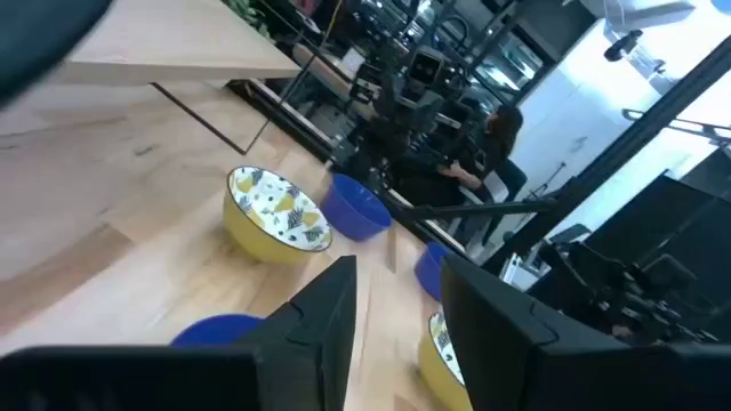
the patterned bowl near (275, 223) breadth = 11 cm
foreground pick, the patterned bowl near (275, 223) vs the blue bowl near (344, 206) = the patterned bowl
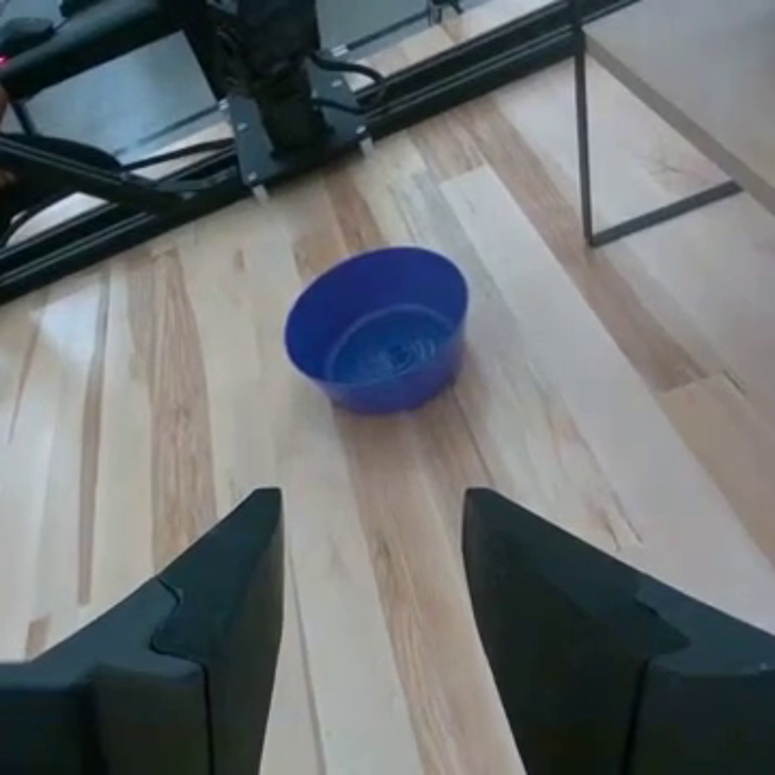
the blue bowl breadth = 11 cm
